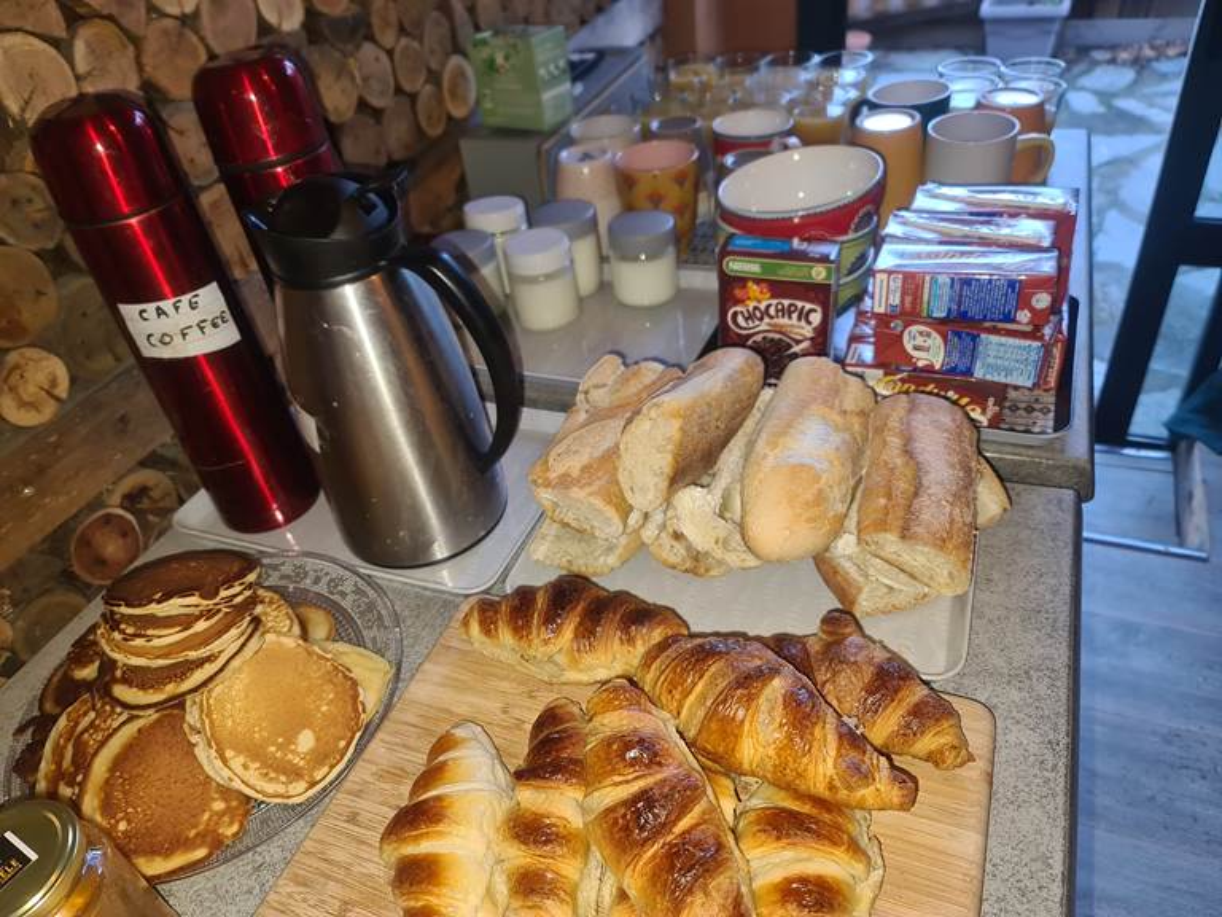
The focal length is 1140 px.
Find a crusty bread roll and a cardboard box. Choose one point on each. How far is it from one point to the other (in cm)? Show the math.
Crusty bread roll: pixel (805, 460), depth ≈ 70.0 cm
Cardboard box: pixel (960, 349), depth ≈ 81.5 cm
Offset across the image ≈ 15.3 cm
Depth offset = 81.5 - 70.0 = 11.5 cm
Distance = sqrt(offset across the image^2 + depth offset^2) = sqrt(15.3^2 + 11.5^2) = 19.1 cm
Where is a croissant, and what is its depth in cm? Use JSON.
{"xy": [767, 720], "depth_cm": 62.6}
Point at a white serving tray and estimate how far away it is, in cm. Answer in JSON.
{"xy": [783, 607], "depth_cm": 76.5}
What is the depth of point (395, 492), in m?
0.77
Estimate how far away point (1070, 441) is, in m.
0.84
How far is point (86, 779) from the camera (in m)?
0.67
